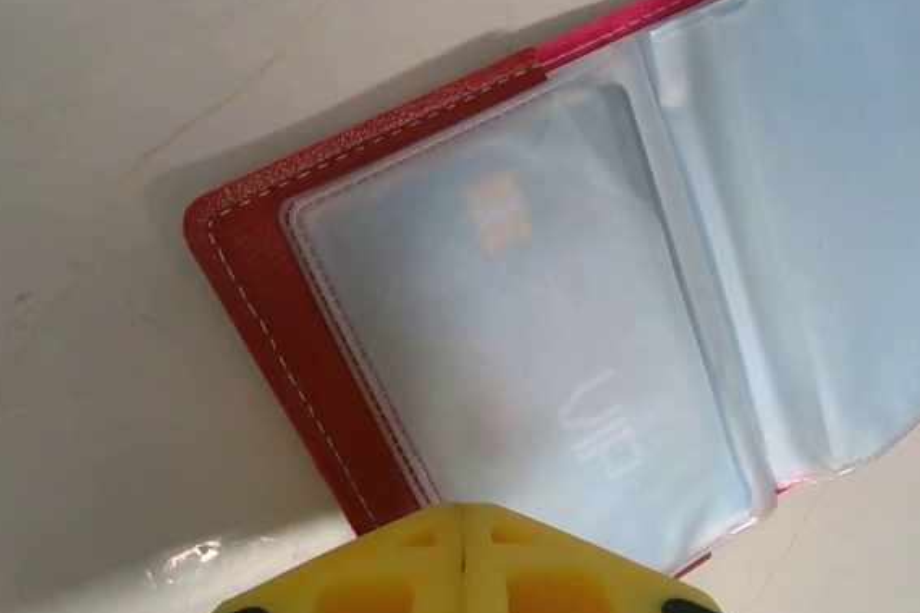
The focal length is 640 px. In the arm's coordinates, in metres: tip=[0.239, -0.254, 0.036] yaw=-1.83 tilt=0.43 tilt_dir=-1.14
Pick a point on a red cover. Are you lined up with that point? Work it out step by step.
Red cover: at (233, 232)
Where the gripper would land: (436, 493)
Error right in the image ≈ -0.030 m
Error up in the image ≈ 0.045 m
Image right, in the arm's axes = (cos(yaw), sin(yaw)) = (cos(-1.83), sin(-1.83)) = (-0.256, -0.967)
Image up, in the arm's axes = (-sin(yaw), cos(yaw)) = (0.967, -0.256)
Move = error right · image right + error up · image up = -0.030 · (-0.256, -0.967) + 0.045 · (0.967, -0.256) = (0.051, 0.017) m
New position = tip + move = (0.239, -0.254) + (0.051, 0.017) = (0.290, -0.237) m
Distance to move = √(0.051² + 0.017²) = 0.054 m
Lined up (within 0.02 m)? 0.054 ≥ 0.02, so no
